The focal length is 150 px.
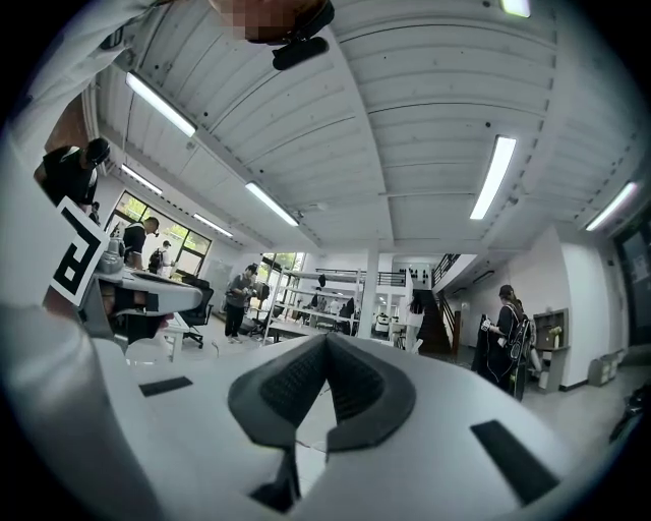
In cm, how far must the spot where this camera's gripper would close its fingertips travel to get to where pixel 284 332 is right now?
252.3

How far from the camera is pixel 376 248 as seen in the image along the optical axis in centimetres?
331.2

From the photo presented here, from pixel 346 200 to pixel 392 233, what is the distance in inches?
43.01

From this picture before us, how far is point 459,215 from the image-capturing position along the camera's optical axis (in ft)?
6.78

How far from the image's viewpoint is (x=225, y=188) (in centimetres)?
250.1

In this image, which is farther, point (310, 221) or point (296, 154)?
point (310, 221)

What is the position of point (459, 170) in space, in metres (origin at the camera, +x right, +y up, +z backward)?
(1.638, 1.113, -1.413)

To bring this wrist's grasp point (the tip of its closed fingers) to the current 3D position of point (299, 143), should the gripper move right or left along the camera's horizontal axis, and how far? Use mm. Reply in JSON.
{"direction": "left", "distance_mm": 352}

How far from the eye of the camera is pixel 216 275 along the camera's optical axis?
4.23 meters

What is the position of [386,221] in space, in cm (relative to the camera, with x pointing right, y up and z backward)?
(98.7, 65.0, -250.1)

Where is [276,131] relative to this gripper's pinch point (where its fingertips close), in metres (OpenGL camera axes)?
(-0.624, 1.593, -1.381)

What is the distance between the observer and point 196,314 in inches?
78.87

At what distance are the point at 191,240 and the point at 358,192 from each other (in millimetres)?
5183

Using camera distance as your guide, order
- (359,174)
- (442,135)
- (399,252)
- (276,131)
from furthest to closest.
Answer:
(399,252) → (359,174) → (276,131) → (442,135)

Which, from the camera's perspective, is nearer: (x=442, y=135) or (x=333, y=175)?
(x=442, y=135)

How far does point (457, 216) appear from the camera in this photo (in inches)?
82.96

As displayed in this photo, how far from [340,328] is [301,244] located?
96.63 inches

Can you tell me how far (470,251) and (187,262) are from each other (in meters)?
7.52

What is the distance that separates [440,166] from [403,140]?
23.50 inches

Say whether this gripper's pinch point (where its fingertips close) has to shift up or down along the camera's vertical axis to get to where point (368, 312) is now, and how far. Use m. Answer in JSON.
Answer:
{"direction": "down", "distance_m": 1.011}

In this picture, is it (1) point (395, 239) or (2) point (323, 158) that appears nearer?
(2) point (323, 158)

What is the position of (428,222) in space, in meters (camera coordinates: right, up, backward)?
(1.823, 0.671, -2.466)

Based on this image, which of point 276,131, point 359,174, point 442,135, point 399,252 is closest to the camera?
point 442,135

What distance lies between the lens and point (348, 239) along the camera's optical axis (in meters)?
3.69

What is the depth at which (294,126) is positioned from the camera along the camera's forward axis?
1.42m

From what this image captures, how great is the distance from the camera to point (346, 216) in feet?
9.38

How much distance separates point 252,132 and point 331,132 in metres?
1.00
